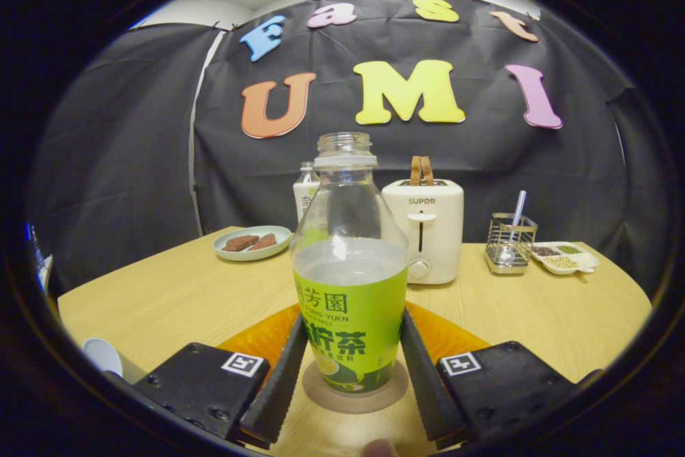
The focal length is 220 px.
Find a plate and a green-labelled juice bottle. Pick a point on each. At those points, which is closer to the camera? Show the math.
Plate: pixel (244, 256), depth ≈ 39.5 cm
Green-labelled juice bottle: pixel (347, 247), depth ≈ 9.4 cm
Compare the depths: 9.4 < 39.5
Closer: green-labelled juice bottle
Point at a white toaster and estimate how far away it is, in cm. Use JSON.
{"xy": [426, 206], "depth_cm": 29.5}
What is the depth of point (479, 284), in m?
0.311
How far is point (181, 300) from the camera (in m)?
0.236
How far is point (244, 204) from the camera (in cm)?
70.0
